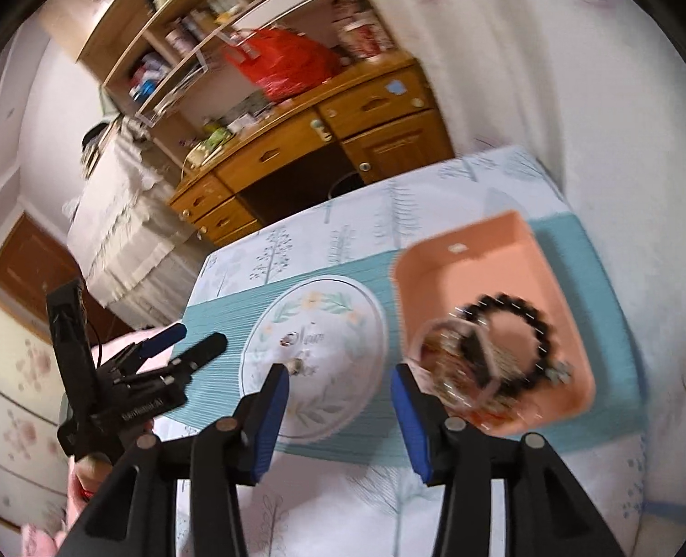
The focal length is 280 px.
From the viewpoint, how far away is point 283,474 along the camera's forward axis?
0.228 meters

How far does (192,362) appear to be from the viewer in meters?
0.177

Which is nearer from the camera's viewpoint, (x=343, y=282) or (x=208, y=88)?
(x=343, y=282)

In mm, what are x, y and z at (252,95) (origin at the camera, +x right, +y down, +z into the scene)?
(-464, -965, 1173)

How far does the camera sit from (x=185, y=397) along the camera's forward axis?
5.77 inches

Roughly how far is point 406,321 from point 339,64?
1.124m

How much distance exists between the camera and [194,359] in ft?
0.589

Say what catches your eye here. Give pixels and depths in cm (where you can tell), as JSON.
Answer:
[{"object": "black bead bracelet", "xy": [512, 339]}, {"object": "pink tray", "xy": [480, 257], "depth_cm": 25.6}]

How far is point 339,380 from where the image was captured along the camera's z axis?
26.3 centimetres

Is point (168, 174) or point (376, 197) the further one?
point (168, 174)

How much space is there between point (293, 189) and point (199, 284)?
2.937 feet

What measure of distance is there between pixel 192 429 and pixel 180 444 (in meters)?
0.352

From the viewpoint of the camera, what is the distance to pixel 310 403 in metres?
0.264

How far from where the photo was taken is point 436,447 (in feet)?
0.219

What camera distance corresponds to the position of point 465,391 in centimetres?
16.9

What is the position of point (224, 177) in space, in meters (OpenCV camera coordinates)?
(-0.474, -0.416, 1.008)

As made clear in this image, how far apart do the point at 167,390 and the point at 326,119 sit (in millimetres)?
895

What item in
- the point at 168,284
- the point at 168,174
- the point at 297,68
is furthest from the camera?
the point at 168,284
